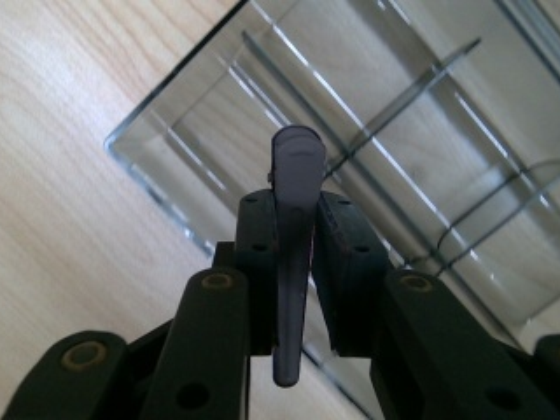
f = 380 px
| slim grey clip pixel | (294, 210) |
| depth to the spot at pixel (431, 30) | 6 in |
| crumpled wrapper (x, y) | crumpled wrapper not found |
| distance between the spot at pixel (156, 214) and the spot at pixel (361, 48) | 5 in |
